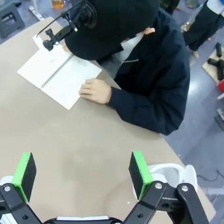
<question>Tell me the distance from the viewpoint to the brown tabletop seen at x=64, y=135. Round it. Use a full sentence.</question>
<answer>The camera sees the brown tabletop seen at x=64, y=135 at a depth of 57cm.</answer>
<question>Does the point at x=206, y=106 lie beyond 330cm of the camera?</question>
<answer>nope</answer>
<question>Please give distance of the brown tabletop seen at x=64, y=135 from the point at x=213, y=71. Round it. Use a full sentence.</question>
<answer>The direct distance between the brown tabletop seen at x=64, y=135 and the point at x=213, y=71 works out to 203cm.</answer>
